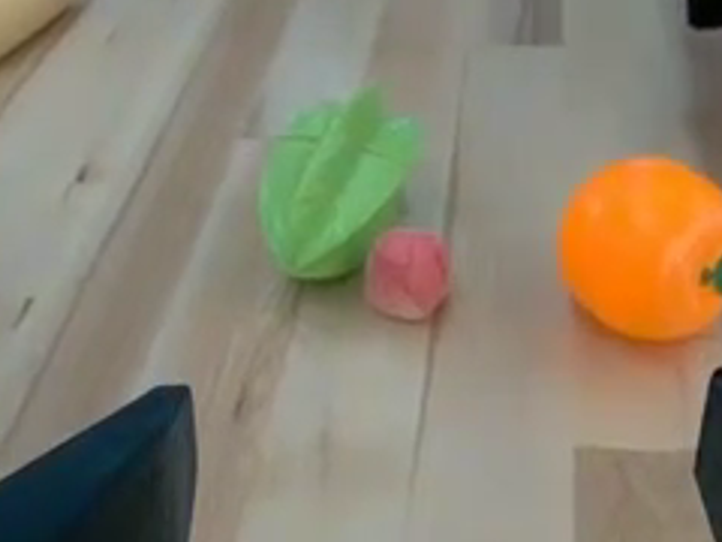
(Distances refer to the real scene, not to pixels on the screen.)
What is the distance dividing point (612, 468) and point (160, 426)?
208 mm

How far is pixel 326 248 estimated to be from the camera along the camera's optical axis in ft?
1.048

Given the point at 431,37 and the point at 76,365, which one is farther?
the point at 431,37

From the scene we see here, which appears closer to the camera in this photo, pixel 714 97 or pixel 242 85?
pixel 714 97

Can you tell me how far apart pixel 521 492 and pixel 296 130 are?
151 millimetres

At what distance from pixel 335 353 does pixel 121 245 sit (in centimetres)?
10.1

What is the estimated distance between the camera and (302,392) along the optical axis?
303 mm

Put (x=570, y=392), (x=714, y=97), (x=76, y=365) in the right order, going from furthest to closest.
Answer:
(x=714, y=97) → (x=76, y=365) → (x=570, y=392)

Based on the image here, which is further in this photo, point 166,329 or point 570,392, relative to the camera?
point 166,329

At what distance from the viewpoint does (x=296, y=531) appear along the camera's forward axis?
26.7cm

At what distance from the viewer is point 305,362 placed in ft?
1.027

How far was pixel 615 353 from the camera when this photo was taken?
12.11 inches

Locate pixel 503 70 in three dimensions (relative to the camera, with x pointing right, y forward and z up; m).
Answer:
(0.065, 0.440, 0.090)

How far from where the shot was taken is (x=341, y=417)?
295 mm

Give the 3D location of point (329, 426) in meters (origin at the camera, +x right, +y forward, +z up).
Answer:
(-0.009, 0.293, -0.046)

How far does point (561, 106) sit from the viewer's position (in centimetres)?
41.6

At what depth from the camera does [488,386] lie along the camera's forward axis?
0.301 m

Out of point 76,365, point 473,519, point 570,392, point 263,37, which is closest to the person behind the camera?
point 473,519

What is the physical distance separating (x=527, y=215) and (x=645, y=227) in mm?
81

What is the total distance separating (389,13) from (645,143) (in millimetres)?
160

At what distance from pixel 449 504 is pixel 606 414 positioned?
0.057 metres

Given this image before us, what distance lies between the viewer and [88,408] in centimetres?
30.4

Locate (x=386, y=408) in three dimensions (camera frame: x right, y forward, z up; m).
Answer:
(0.008, 0.297, -0.042)
